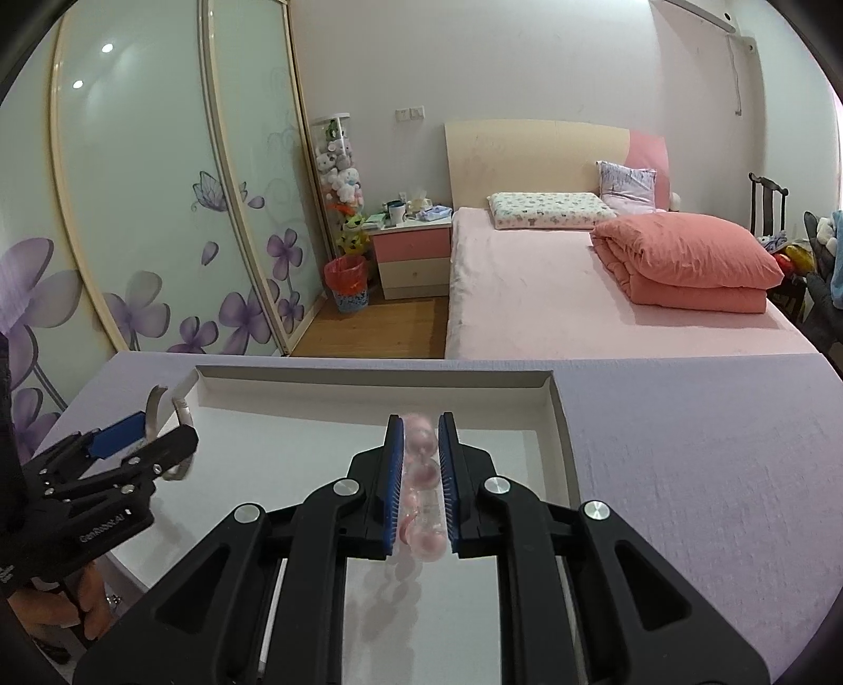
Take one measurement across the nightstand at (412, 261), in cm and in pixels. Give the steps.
Real span ≈ 46.6 cm
Opposite edges: (409, 219), (415, 297)
Span in pixels = √((415 - 409)² + (297 - 219)²) = 78 px
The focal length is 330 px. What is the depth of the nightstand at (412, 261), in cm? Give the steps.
Depth = focal length · real span / span in pixels = 330 · 46.6 / 78 = 197.2 cm
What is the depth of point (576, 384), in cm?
24.5
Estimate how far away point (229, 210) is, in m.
1.196
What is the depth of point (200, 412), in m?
0.264
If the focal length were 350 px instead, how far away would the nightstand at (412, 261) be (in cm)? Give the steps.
Depth = focal length · real span / span in pixels = 350 · 46.6 / 78 = 209.1 cm
